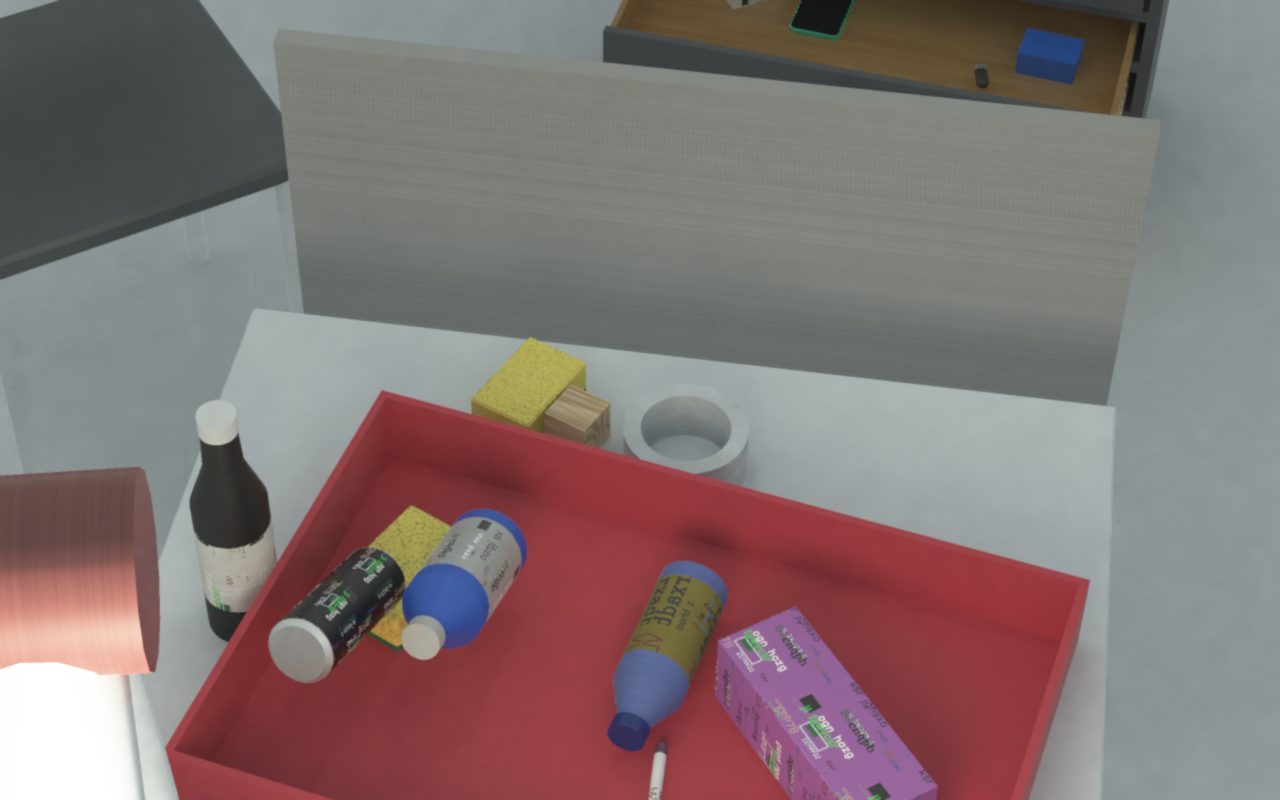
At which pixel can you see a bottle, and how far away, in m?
[229, 521], 1.972 m

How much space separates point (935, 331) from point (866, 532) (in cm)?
44.8

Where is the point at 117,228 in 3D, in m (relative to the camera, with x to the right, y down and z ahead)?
(-0.577, -0.189, 2.882)

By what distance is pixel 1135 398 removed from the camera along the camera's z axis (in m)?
3.348

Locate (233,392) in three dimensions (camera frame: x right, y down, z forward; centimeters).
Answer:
(-35.3, -0.7, 226.9)

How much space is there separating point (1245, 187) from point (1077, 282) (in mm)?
1329

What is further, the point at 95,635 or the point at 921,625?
the point at 921,625

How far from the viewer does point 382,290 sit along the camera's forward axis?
2547 millimetres

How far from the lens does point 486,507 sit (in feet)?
7.132

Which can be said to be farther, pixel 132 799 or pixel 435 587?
pixel 435 587

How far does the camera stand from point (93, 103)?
9.910 ft

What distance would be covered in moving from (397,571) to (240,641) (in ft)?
0.432

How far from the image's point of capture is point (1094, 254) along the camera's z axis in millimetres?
2376

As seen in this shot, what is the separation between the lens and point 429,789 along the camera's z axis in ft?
6.468

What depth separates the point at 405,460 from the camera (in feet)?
7.248

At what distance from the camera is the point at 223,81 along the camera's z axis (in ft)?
10.011

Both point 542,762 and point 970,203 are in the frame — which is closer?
point 542,762

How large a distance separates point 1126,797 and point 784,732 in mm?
1088

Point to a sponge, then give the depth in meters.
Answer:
[528,385], 2.225 meters
